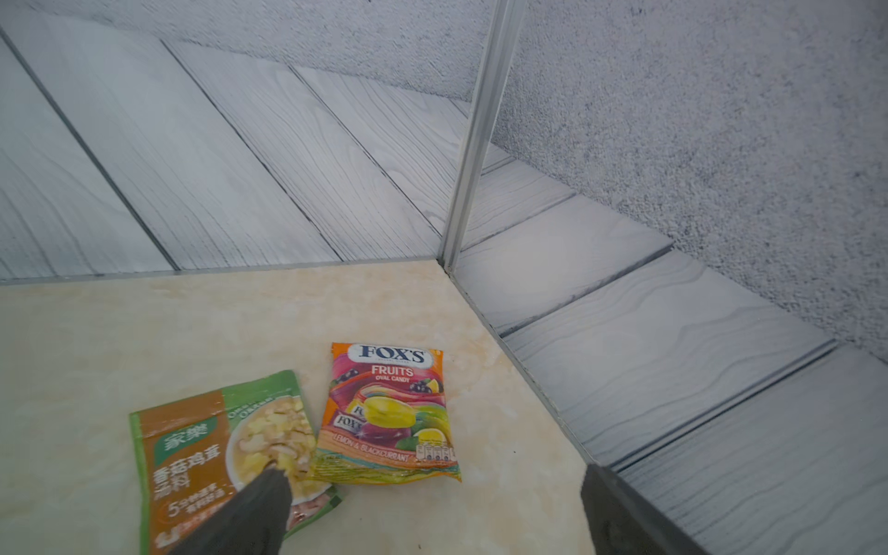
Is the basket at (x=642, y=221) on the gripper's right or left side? I don't see the basket anywhere in the frame.
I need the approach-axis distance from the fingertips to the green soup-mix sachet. Approximately 4 inches.
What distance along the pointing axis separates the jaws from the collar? The camera can't see the collar from here.
